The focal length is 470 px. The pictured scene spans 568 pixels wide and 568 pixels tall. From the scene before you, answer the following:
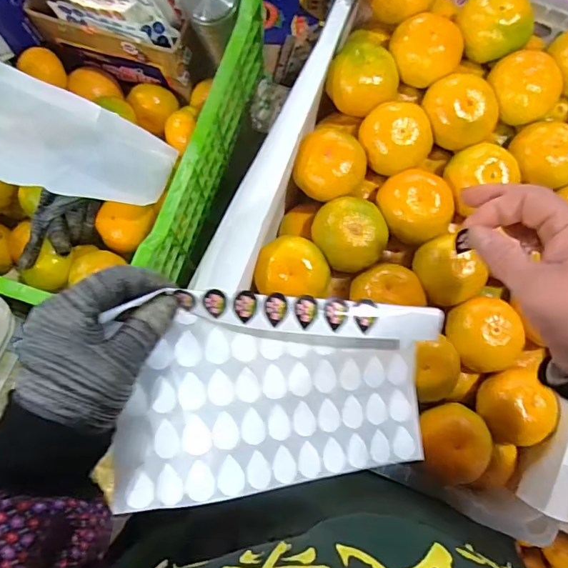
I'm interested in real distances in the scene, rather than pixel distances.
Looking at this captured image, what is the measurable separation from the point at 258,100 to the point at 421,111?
273 millimetres

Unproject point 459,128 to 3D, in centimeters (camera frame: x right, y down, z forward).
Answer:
(17.1, -15.1, 46.4)

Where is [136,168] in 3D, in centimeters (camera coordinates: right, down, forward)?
(-18.0, -14.0, 57.6)

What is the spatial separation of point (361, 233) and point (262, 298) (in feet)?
0.569

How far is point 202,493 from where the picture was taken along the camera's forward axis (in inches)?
11.46

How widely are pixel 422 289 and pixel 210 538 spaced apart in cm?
28.3

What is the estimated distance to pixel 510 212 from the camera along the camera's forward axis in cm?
31.2

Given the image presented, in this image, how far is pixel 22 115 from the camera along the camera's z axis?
0.562 metres

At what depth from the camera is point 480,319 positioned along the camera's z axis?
1.460ft

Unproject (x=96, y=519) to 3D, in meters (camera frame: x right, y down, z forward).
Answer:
(-0.110, 0.138, 0.274)

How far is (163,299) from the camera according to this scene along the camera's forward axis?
1.001 ft

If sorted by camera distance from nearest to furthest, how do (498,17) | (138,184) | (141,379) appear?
1. (141,379)
2. (498,17)
3. (138,184)

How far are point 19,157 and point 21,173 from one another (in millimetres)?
26

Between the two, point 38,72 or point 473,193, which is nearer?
point 473,193

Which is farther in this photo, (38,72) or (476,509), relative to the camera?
(38,72)

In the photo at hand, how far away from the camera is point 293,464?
0.323 metres

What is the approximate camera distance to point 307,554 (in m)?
0.208

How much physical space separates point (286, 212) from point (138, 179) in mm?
192

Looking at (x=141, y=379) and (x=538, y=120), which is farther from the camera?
(x=538, y=120)

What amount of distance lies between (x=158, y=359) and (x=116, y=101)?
44.4 cm

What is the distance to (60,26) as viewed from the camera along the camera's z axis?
0.592m

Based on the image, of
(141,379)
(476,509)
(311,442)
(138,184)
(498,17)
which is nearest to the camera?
(141,379)

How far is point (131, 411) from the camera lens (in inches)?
11.91
